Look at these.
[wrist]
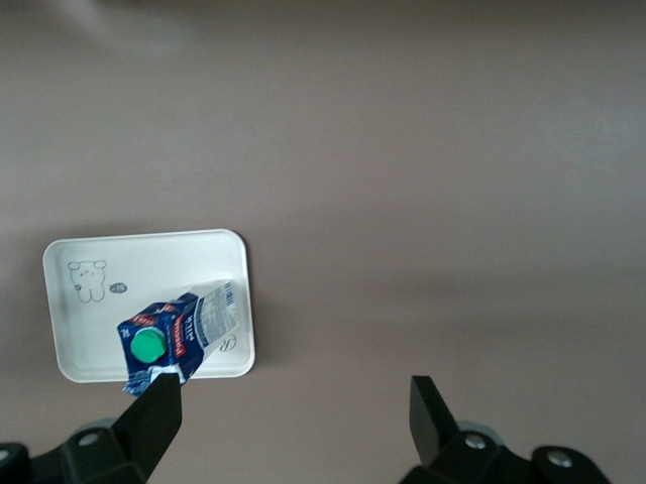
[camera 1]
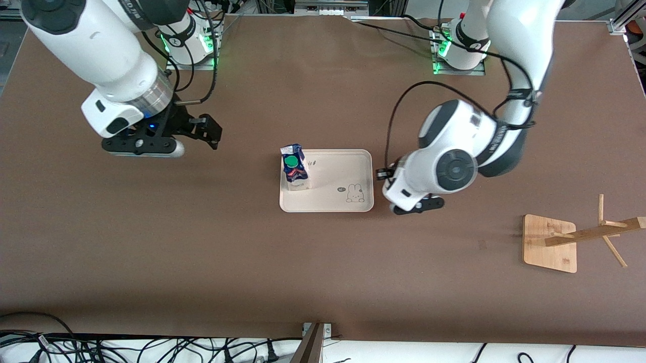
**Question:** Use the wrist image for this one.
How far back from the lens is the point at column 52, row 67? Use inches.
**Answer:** 22.0 inches.

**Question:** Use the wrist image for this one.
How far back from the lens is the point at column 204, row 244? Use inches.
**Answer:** 22.4 inches.

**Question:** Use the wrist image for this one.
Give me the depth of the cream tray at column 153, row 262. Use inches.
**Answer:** 22.8 inches.

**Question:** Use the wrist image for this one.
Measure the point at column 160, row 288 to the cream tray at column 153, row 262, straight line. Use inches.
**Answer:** 1.6 inches.

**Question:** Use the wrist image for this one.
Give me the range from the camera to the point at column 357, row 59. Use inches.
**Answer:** 20.9 inches.

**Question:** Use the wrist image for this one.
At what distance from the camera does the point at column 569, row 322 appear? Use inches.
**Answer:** 21.6 inches.

